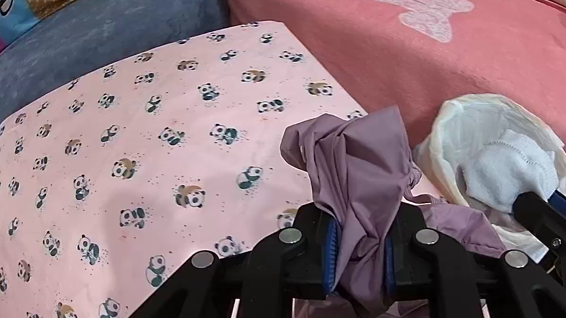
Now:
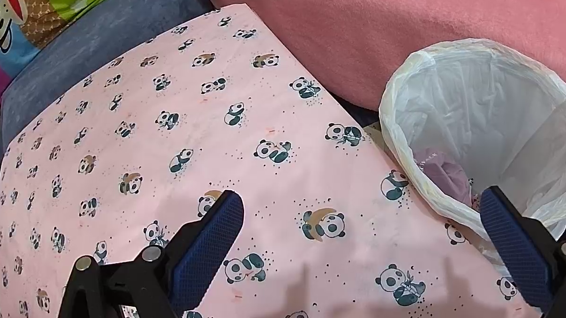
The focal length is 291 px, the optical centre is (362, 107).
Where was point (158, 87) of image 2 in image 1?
[205, 96]
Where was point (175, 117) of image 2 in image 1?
[233, 132]
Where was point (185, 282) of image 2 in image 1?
on the gripper
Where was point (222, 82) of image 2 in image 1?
[279, 104]
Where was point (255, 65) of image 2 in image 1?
[310, 91]
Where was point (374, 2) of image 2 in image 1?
[412, 48]
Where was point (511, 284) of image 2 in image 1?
hidden
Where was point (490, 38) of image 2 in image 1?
[504, 95]
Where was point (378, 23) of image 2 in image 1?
[411, 66]
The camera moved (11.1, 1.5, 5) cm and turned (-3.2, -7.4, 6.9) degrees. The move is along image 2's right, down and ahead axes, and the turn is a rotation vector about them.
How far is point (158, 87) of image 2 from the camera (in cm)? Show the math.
In image 1: (205, 96)
Lens distortion: too large to triangulate
Estimated depth: about 32.0 cm
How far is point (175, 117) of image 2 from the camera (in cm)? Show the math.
In image 1: (233, 132)
Lens distortion: too large to triangulate
Estimated depth: about 28.6 cm
